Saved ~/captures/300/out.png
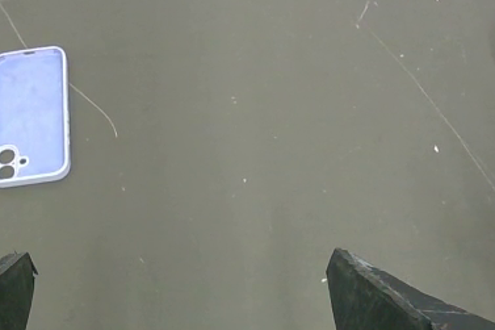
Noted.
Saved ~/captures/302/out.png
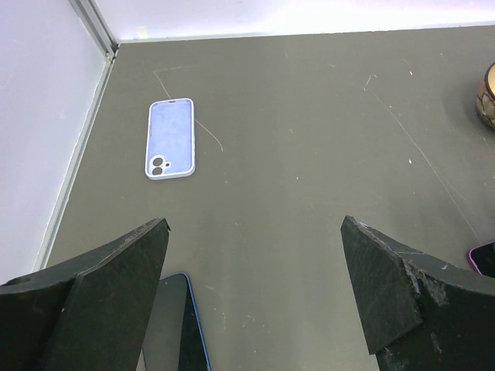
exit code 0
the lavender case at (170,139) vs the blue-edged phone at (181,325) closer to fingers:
the blue-edged phone
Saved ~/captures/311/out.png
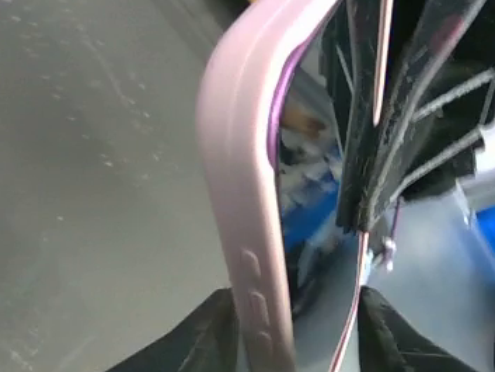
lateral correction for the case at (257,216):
left: 0.006 metres
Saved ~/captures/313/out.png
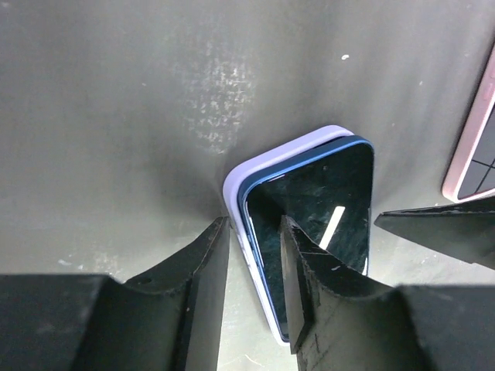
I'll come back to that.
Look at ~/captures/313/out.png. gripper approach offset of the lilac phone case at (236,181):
0.008 metres
